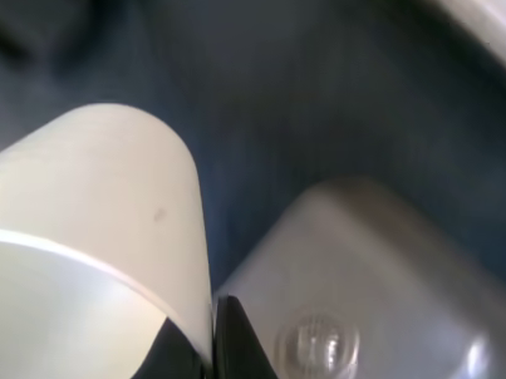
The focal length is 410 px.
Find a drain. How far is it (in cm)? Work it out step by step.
Position in the image: (318, 344)
Opposite edges: (278, 349), (358, 349)
Span in pixels = 358 - 278 = 80 px
True span: about 7.8 cm
Depth = focal length * true span / span in pixels = 410 * 7.8 / 80 = 40.0 cm
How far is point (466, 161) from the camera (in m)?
0.40
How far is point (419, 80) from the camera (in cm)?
39.0
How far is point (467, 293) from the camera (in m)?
0.40
